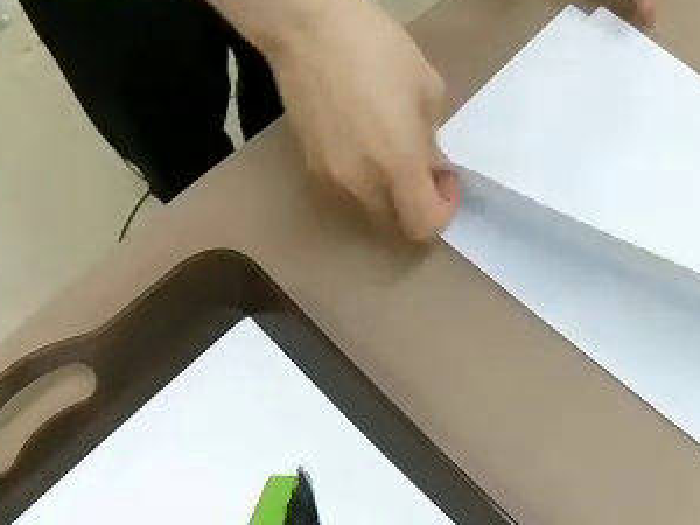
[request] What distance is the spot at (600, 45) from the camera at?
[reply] Roughly 20.8 in
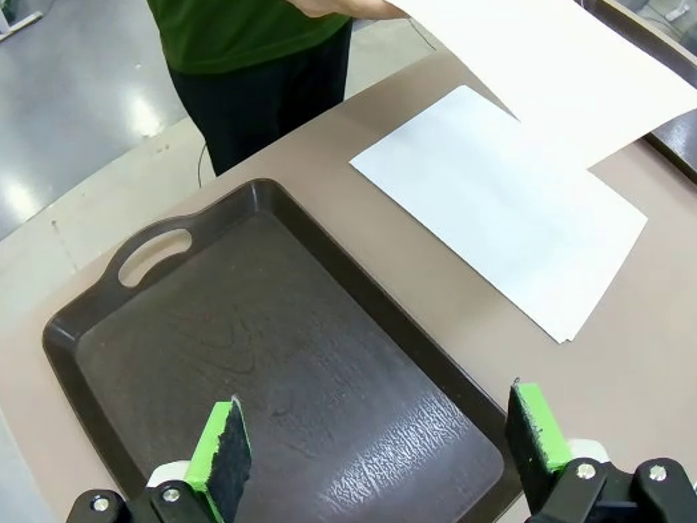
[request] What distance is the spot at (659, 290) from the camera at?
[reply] Roughly 18.3 in
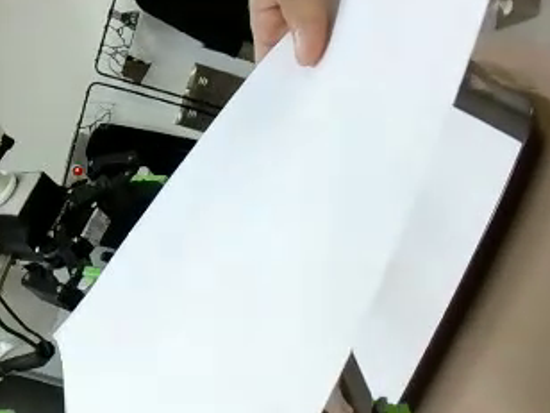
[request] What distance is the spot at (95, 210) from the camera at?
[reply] Roughly 21.4 in
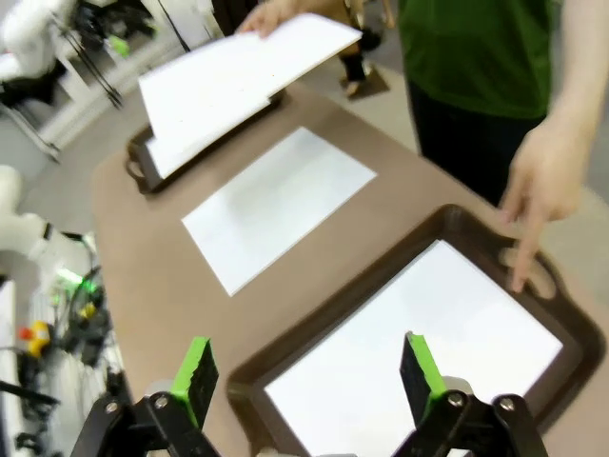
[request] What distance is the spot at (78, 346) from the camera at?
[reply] Roughly 28.6 in
